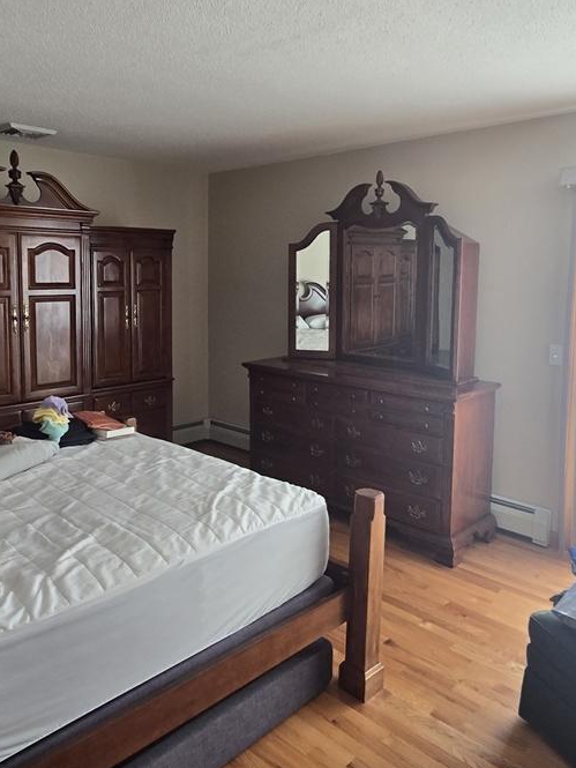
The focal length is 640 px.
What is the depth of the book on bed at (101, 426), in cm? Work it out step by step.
Edges: (74, 417), (135, 420)
Real span ≈ 31.3 cm
Span in the image = √((135 - 74)² + (420 - 417)²) = 61 px
Depth = focal length · real span / span in the image = 640 · 31.3 / 61 = 328.4 cm
